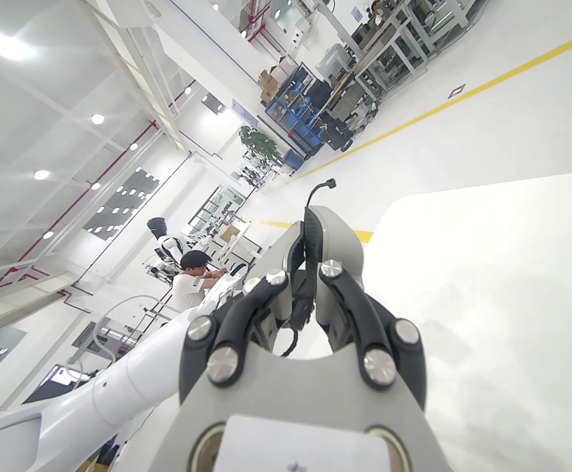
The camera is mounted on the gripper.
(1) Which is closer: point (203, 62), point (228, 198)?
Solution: Point (203, 62)
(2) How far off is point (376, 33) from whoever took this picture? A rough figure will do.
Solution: 9 ft
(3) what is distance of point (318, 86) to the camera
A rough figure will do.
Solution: 13 ft
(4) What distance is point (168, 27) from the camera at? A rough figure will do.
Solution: 12 ft
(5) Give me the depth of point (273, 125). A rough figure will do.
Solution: 16 ft
